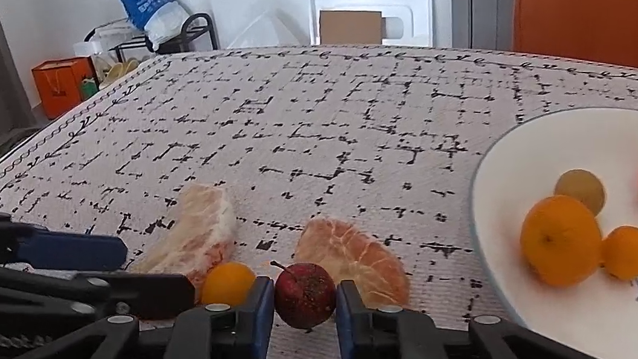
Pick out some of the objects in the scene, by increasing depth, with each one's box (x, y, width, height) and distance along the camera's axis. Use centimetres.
orange fruit: [520, 195, 82, 92], 15.4 cm
orange fruit: [199, 262, 57, 44], 18.4 cm
peeled citrus segment: [294, 216, 116, 92], 19.4 cm
peeled citrus segment: [129, 184, 107, 107], 21.2 cm
cardboard box: [319, 10, 64, 35], 163.7 cm
orange bag: [32, 57, 62, 63], 220.0 cm

